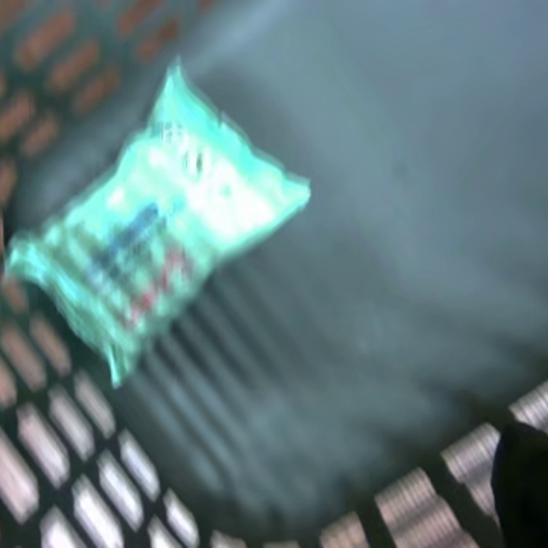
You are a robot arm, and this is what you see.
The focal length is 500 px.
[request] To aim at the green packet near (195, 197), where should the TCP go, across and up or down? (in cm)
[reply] left: 1.3; up: 0.5
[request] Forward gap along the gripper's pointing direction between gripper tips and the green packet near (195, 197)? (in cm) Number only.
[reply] 14.7
